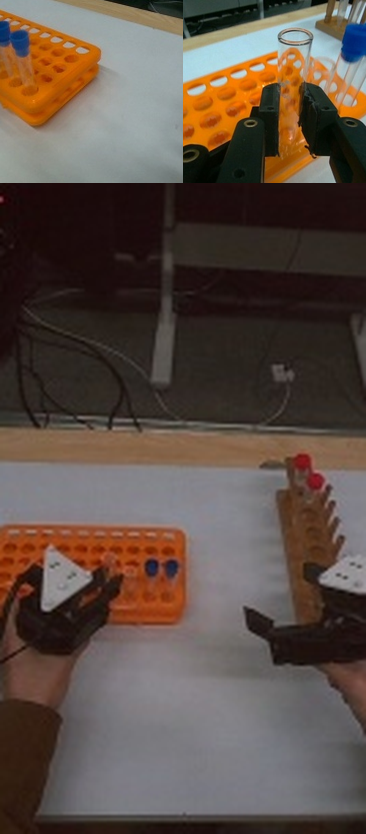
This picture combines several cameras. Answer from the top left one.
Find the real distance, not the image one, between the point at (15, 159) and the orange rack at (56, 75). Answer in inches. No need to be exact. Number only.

4

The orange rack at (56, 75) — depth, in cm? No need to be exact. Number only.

24

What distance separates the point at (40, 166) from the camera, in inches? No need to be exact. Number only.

9

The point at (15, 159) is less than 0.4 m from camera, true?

Yep.

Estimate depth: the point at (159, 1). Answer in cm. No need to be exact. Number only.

189

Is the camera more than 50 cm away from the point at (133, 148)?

Nope.

